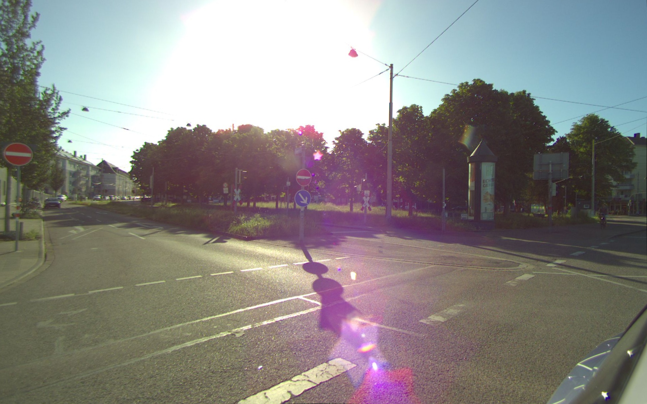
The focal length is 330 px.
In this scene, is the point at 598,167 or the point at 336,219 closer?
the point at 336,219

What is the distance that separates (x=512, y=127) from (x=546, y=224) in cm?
851

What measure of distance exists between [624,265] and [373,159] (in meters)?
21.6

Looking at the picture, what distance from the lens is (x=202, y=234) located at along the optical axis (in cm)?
1440

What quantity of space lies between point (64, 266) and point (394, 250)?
8.73 m

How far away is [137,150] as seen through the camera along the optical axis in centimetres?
6887

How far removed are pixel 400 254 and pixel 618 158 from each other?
5648 cm

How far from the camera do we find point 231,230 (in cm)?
1444

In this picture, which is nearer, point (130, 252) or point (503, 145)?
point (130, 252)

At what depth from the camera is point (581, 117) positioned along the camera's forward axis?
52.8 meters

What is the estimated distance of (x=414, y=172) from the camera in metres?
29.2

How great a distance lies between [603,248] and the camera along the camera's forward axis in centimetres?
1169

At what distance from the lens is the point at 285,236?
13938 millimetres

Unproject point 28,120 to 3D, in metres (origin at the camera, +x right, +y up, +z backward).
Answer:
(-10.44, 2.69, -12.02)

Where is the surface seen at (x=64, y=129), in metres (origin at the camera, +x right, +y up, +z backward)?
(-10.14, 2.63, -13.34)

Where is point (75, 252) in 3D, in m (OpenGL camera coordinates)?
(-7.01, -1.50, -9.62)

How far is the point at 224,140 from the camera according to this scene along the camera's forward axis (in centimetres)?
3729

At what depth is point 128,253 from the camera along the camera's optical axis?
943 centimetres

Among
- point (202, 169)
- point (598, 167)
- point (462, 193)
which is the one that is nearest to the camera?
point (462, 193)

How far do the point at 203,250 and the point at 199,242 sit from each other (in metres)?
1.95

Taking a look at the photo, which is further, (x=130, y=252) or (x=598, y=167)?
(x=598, y=167)

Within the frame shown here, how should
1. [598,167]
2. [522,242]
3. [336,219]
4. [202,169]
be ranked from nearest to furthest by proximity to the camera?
1. [522,242]
2. [336,219]
3. [202,169]
4. [598,167]

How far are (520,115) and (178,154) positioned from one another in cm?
4436
